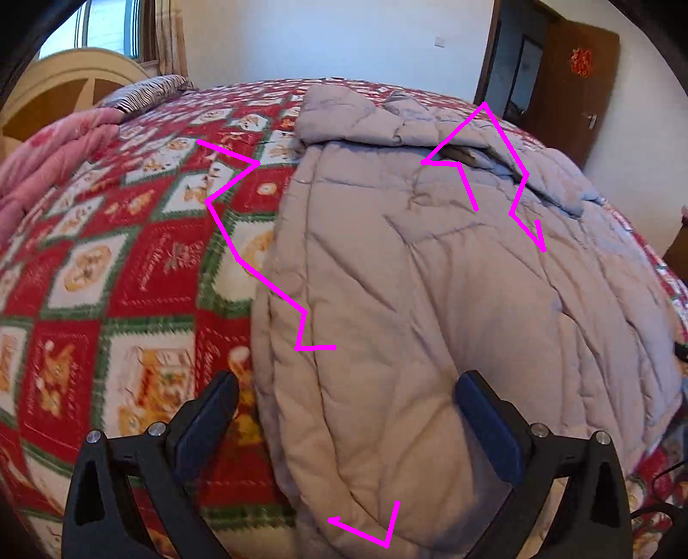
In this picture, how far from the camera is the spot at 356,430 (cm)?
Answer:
8.3 cm
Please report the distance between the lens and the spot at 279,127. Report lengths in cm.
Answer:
35.5 cm
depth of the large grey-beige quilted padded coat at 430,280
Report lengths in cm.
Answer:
12.4 cm
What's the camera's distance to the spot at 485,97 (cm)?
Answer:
276.2 cm
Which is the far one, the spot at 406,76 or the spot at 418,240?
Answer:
the spot at 406,76
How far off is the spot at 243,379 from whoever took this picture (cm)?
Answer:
10.6 cm
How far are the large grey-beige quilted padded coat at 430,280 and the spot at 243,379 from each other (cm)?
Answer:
9.8 cm
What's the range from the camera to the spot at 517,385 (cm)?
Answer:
9.2 cm
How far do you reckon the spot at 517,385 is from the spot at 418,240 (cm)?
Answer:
9.1 cm
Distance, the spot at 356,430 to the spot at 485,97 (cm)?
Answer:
459.7 cm
